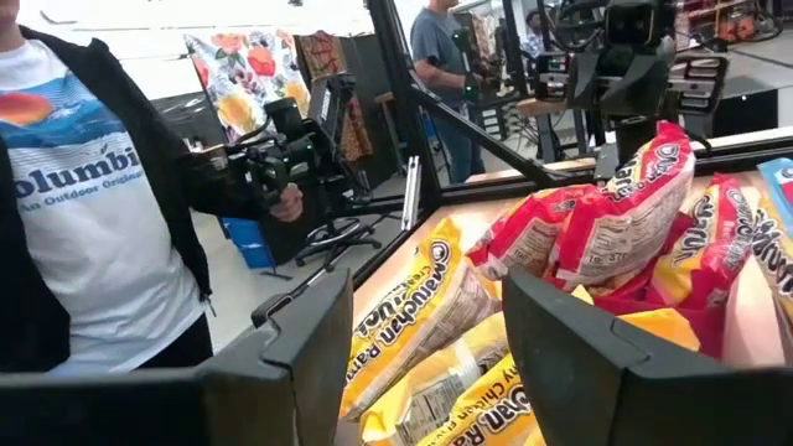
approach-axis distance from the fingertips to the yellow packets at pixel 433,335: 7.8 cm
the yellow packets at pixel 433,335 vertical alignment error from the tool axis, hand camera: 7.2 cm down
